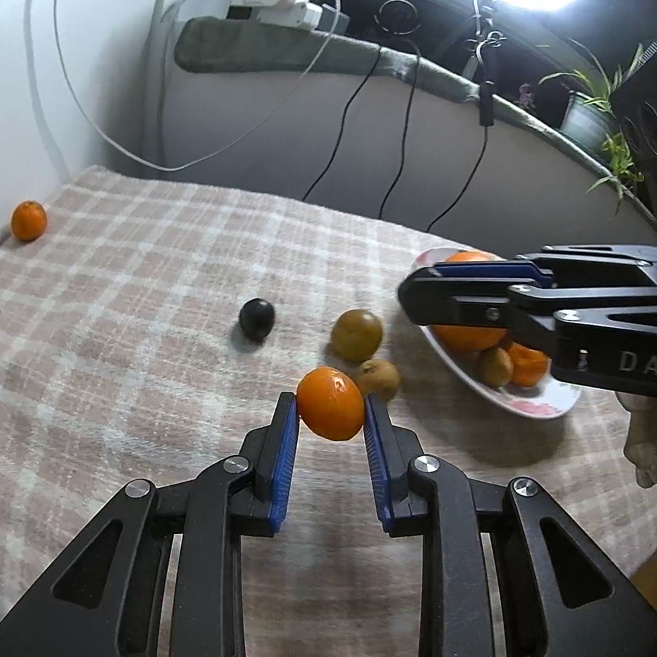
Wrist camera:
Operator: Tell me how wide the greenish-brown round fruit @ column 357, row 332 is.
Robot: Approximately 31 millimetres.
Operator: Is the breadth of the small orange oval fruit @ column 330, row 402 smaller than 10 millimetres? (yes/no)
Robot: No.
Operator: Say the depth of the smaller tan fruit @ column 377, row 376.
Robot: Approximately 184 millimetres.
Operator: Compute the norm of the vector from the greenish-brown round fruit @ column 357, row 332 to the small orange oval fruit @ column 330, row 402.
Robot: Approximately 94 millimetres.
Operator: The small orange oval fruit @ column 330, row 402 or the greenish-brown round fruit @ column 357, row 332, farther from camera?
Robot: The greenish-brown round fruit.
